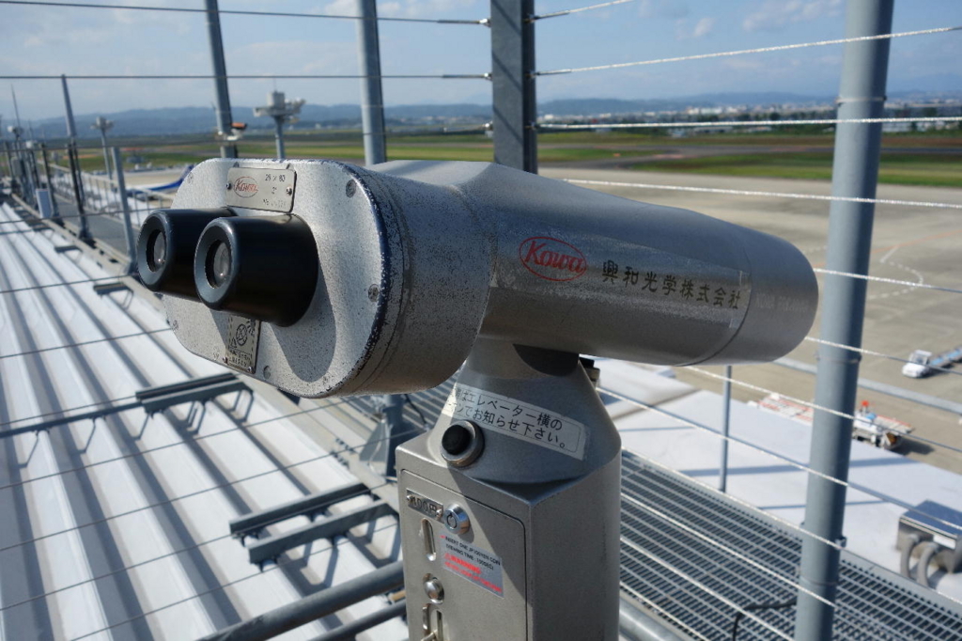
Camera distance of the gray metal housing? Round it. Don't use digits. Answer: seventy-one centimetres
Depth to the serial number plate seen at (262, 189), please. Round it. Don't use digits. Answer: seventy centimetres
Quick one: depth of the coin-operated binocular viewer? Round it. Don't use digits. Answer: seventy-three centimetres
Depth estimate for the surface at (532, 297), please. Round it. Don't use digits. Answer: seventy-three centimetres
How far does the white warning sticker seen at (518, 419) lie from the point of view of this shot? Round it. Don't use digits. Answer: eighty-two centimetres
